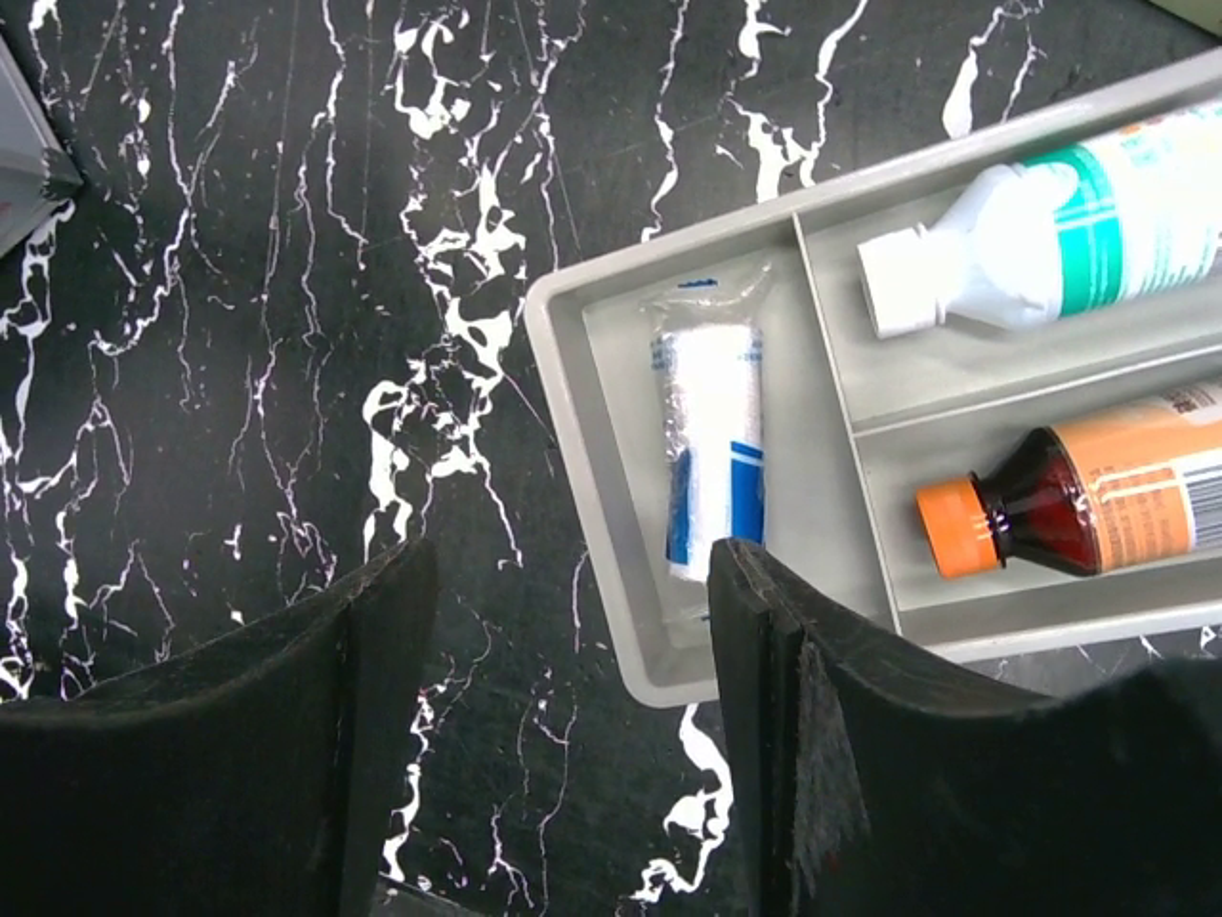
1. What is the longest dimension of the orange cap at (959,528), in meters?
0.026 meters
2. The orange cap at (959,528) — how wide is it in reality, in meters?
0.016 meters
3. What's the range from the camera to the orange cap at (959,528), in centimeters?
21.0 centimeters
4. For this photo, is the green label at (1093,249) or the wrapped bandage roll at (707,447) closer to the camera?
The green label
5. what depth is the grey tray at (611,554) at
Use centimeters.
24.2 centimeters
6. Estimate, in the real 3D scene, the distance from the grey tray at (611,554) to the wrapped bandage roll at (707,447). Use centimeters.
4.6 centimeters
